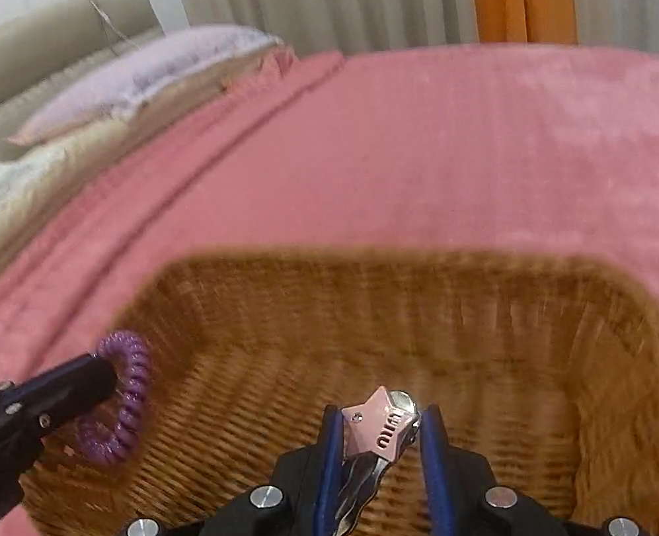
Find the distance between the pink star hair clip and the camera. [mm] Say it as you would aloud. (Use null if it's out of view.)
one hundred twelve millimetres
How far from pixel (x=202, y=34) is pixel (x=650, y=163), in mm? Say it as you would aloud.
one thousand one hundred six millimetres
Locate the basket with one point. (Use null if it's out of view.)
(x=637, y=356)
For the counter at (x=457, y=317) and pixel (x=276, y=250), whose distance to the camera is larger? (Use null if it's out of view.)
null
